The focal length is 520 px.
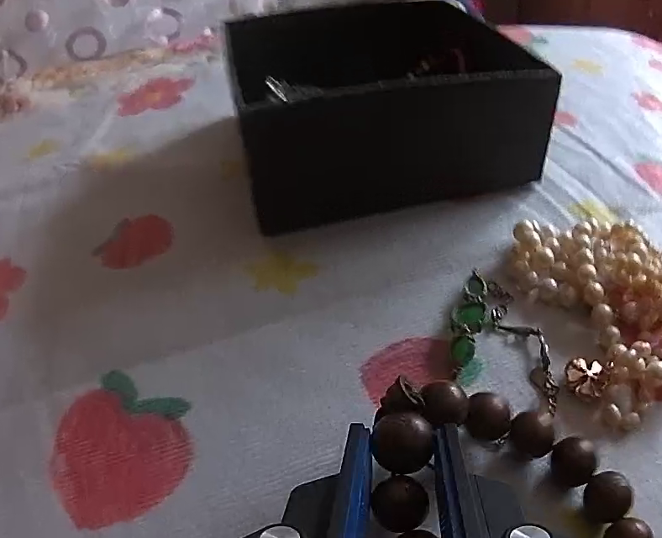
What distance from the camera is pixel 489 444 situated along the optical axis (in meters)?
0.132

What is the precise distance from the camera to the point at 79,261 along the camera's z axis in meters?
0.207

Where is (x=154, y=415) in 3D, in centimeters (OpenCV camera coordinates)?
(-5.6, 4.4, 14.9)

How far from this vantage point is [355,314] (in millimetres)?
173

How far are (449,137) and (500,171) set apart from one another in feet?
0.107

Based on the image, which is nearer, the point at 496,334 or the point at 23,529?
the point at 23,529

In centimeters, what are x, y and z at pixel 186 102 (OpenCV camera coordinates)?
(-9.5, -10.7, 31.4)

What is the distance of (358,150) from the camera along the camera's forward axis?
187 mm

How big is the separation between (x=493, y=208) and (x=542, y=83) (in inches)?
2.26

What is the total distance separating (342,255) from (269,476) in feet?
0.295

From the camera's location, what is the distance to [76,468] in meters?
0.136

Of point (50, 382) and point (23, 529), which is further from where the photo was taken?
point (50, 382)

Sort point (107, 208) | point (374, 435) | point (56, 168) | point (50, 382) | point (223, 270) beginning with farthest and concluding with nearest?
point (56, 168), point (107, 208), point (223, 270), point (50, 382), point (374, 435)

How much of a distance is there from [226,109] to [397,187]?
0.484 ft

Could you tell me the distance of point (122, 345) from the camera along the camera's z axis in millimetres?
171

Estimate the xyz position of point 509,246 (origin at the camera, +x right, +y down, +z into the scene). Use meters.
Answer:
(0.069, -0.009, 0.192)

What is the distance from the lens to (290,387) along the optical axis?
0.153 meters

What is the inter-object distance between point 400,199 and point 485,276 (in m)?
0.049

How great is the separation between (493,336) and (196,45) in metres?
1.310

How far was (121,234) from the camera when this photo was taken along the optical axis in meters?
0.218

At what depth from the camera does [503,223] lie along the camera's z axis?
0.665ft

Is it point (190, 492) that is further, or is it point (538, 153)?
point (538, 153)

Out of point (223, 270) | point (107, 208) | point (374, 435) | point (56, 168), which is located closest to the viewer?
point (374, 435)
